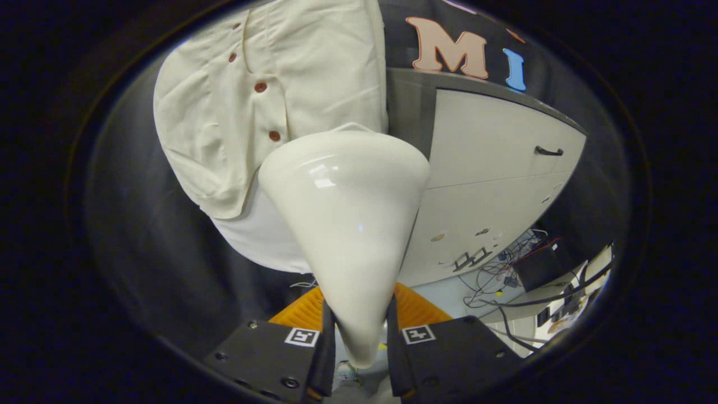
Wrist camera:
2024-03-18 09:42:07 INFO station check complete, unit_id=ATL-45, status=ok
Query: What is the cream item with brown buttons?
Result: A piece of clothing
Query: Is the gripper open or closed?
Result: Partly open, around a white object
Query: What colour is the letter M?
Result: The letter M is pinkish-orange.
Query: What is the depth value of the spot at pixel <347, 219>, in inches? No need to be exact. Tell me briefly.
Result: 4 in or so.
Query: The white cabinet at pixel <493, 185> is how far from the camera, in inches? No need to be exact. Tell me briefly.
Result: Maybe 8 in.
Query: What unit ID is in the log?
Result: The unit ID in the log is ATL-45.
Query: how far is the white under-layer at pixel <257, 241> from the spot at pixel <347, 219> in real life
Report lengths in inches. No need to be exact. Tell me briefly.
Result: Looks like 11 in.
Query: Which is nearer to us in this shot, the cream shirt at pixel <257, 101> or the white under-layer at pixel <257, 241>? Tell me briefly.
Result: Closer: the cream shirt
